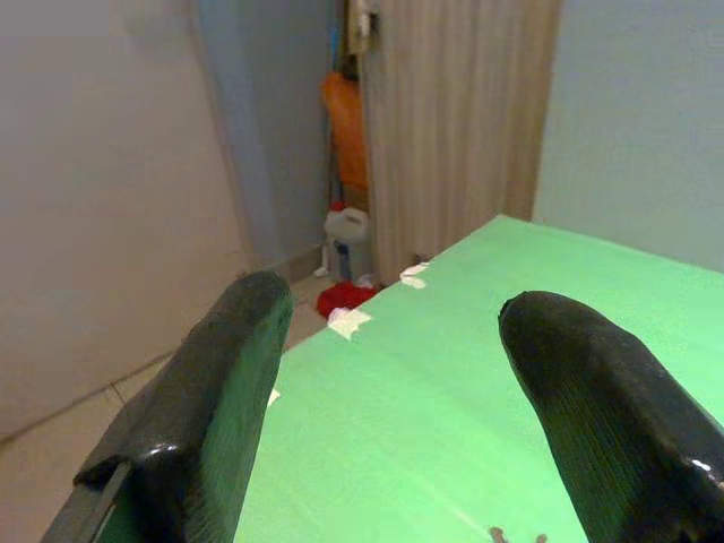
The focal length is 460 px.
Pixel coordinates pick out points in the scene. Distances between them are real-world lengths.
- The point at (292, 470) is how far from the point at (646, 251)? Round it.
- 51 centimetres
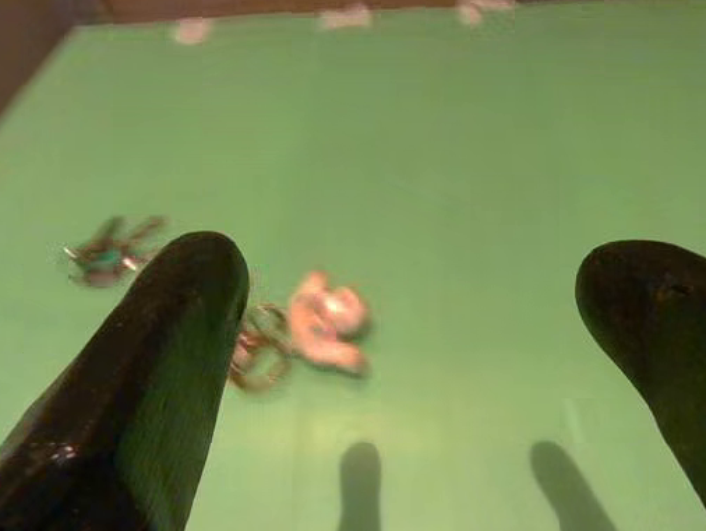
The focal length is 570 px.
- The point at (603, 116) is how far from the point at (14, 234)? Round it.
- 36 centimetres
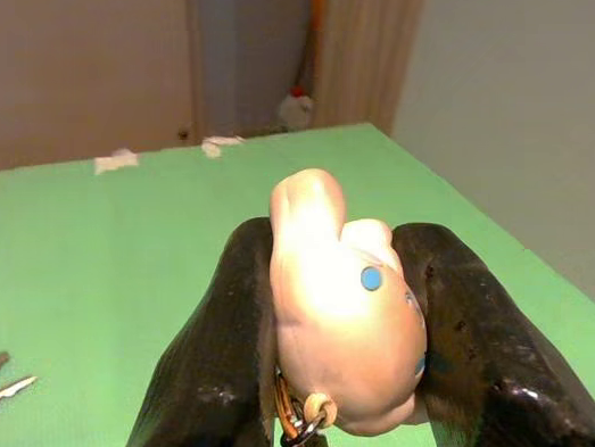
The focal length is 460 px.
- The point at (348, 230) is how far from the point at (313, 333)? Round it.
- 2 centimetres
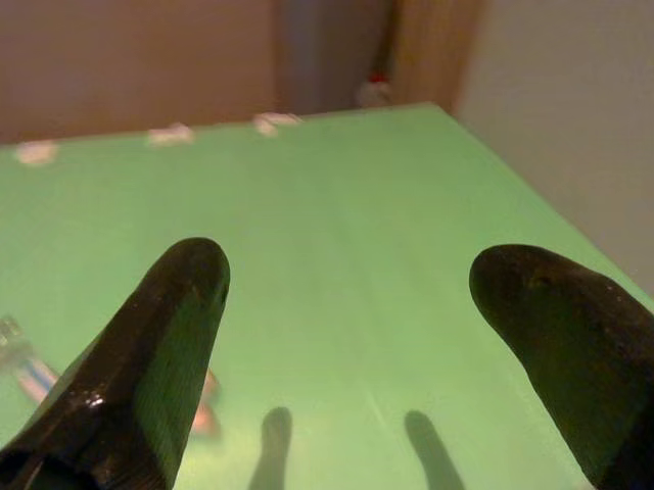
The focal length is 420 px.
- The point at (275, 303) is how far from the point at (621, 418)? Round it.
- 20 centimetres
